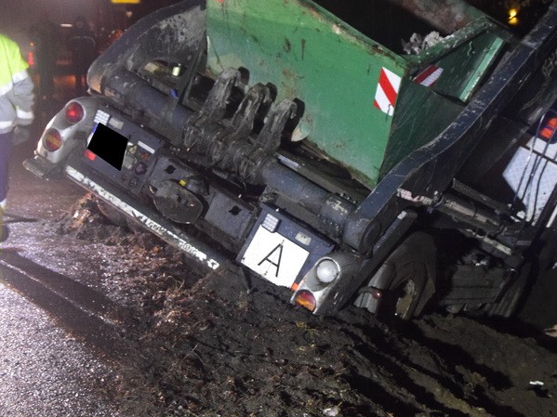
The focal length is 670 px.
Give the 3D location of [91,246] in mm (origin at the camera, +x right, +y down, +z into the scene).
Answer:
(-1333, 269, 4877)

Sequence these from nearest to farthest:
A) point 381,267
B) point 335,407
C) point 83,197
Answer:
point 335,407 < point 381,267 < point 83,197

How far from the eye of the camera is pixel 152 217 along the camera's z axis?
13.5 ft

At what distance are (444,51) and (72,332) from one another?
2502 mm

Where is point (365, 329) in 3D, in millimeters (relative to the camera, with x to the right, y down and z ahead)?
(517, 710, 3979)

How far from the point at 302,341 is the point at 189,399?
31.3 inches

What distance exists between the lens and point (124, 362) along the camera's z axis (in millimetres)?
3395

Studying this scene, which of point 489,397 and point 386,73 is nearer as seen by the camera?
point 386,73

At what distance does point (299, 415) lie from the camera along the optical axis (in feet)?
9.97

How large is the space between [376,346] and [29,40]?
8590 mm

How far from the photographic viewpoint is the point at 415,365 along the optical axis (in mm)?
3867

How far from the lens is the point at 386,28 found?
201 inches

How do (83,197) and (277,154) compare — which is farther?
(83,197)

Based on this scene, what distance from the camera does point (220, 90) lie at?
3971 mm

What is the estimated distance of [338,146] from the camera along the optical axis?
3.92m

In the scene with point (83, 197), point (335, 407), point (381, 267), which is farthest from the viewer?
point (83, 197)

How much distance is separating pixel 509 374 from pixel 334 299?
165cm

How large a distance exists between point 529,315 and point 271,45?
3.64 meters

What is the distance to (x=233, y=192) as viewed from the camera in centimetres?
402

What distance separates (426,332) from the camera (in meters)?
4.50

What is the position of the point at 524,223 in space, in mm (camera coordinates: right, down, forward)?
(1778, 107, 4791)

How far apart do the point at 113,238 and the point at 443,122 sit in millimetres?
2517
